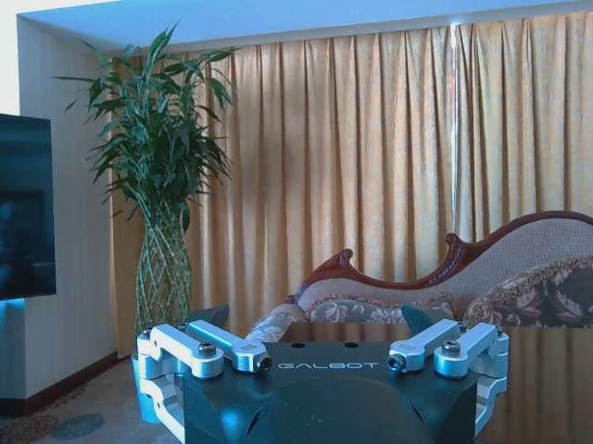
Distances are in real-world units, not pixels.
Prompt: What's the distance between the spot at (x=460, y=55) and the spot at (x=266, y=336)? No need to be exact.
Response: approx. 222 cm

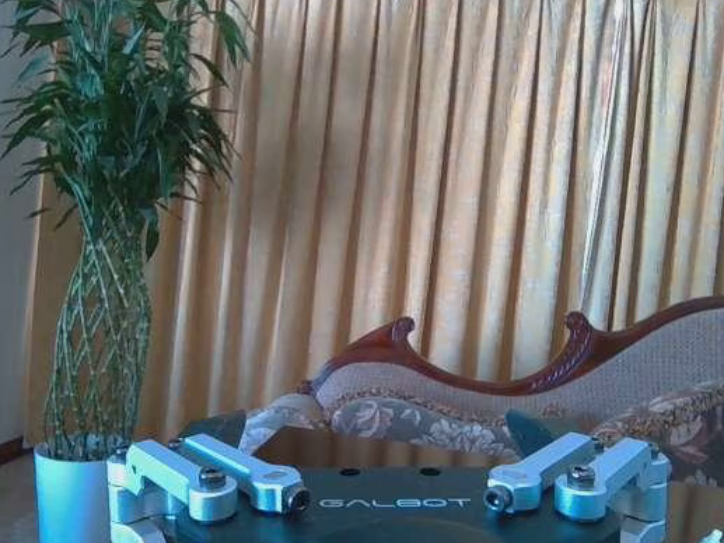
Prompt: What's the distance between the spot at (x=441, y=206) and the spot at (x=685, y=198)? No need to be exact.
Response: approx. 101 cm

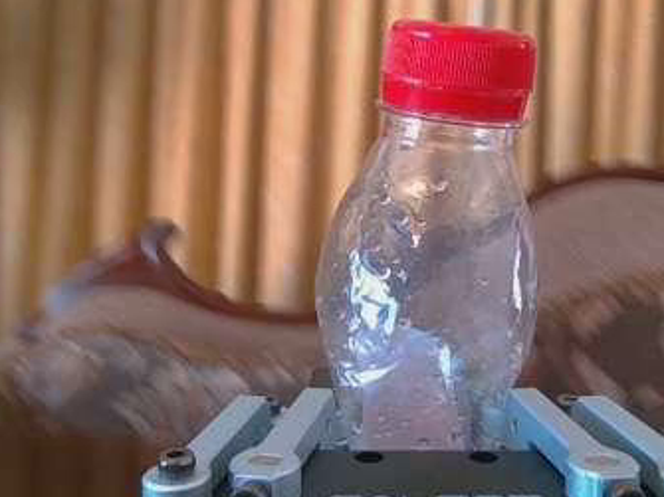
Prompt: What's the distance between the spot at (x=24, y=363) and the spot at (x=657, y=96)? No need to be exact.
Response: approx. 178 cm

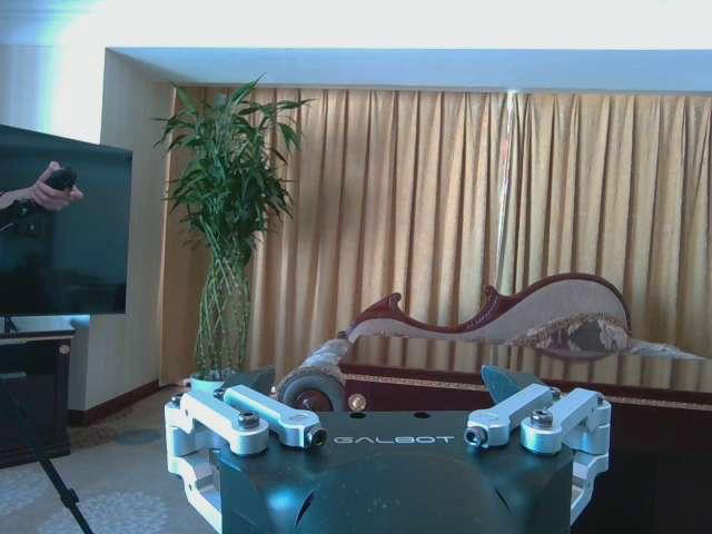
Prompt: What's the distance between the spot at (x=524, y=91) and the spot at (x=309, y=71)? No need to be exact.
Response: approx. 153 cm

